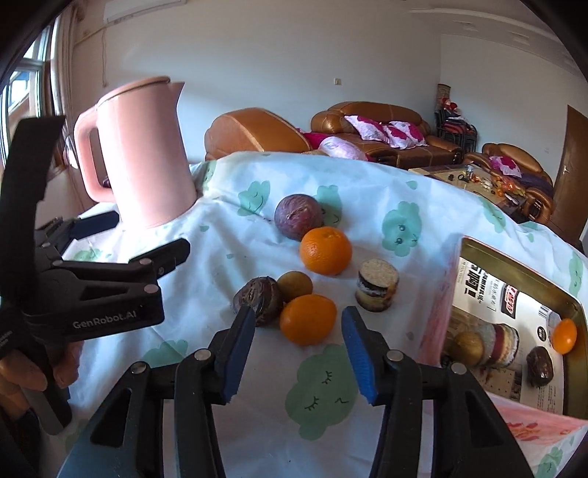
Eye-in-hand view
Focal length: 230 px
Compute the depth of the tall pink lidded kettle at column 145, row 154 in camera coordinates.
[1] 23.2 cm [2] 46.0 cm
[1] 23.2 cm
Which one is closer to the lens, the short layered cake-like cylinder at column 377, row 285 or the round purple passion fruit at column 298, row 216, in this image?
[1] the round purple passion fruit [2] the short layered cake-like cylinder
[2] the short layered cake-like cylinder
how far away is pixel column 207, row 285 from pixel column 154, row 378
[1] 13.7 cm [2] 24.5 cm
[1] 13.7 cm
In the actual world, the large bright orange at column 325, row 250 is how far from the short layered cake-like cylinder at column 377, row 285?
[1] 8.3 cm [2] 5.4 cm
[2] 5.4 cm
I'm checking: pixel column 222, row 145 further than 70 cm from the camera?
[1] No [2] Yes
[2] Yes
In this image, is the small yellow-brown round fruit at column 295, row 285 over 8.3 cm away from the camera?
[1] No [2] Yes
[2] Yes
